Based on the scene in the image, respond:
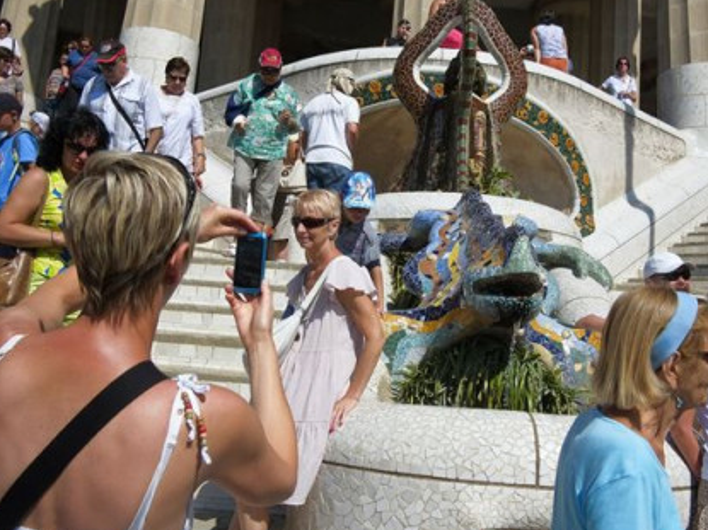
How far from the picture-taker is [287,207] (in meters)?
7.71

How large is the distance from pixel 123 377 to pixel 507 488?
1.73m

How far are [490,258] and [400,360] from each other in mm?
629

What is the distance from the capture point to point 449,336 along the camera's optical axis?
382 cm

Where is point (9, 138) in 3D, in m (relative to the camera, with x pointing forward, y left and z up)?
(6.36, 2.59, 0.95)

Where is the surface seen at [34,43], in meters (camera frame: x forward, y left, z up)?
(18.83, 7.12, 4.95)

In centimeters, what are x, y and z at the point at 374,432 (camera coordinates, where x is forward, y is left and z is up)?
(298, -7, -59)

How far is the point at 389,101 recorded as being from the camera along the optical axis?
11.5 metres

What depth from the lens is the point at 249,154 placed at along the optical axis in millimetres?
7354

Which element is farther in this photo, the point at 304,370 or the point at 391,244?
the point at 391,244

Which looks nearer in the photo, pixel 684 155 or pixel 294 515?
pixel 294 515

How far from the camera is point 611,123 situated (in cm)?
1183

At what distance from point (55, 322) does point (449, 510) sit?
4.77 ft

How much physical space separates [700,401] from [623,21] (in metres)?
18.4

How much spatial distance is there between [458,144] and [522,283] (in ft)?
12.2

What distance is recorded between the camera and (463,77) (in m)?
7.02

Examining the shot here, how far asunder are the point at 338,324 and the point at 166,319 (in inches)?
122

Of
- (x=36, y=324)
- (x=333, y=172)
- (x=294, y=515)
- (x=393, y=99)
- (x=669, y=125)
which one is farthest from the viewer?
(x=669, y=125)

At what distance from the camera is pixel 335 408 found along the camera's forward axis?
313 centimetres

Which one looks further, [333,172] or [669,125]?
[669,125]

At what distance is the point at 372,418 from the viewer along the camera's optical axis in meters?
3.05

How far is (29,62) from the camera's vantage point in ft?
61.1

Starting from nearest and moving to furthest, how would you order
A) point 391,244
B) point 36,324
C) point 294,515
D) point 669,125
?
point 36,324 → point 294,515 → point 391,244 → point 669,125
